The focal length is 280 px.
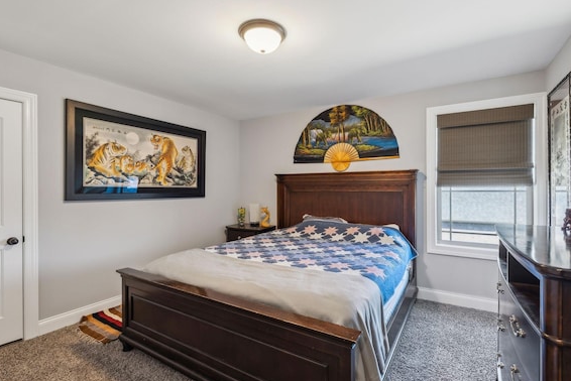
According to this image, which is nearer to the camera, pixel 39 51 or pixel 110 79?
pixel 39 51

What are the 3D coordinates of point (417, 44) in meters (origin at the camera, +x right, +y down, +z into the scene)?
(1.06, -1.16, 2.26)

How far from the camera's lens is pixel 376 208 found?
346 centimetres

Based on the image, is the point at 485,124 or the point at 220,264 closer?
the point at 220,264

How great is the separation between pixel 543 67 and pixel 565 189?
4.20 ft

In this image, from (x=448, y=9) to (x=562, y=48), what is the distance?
1299 mm

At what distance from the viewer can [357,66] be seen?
2656mm

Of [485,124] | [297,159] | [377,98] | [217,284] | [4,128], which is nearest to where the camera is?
[217,284]

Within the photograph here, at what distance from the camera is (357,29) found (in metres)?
2.07

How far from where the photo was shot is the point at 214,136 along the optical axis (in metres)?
4.35

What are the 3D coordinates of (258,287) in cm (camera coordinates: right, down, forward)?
(-16, 58, 167)

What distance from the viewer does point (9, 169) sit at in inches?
96.4

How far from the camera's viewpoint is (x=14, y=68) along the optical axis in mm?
2515

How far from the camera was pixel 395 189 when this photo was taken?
3.33 meters

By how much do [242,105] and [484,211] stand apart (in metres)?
3.23

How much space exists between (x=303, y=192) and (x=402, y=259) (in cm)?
185

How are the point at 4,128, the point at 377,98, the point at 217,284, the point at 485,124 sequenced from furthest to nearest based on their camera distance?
the point at 377,98 > the point at 485,124 > the point at 4,128 > the point at 217,284

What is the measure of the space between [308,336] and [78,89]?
314 cm

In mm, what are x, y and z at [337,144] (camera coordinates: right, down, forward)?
(715, -619, 3836)

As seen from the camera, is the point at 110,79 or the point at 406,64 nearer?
the point at 406,64

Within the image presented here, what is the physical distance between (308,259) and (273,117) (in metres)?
2.76

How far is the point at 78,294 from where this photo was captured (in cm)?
288

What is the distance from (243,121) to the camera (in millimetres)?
4754
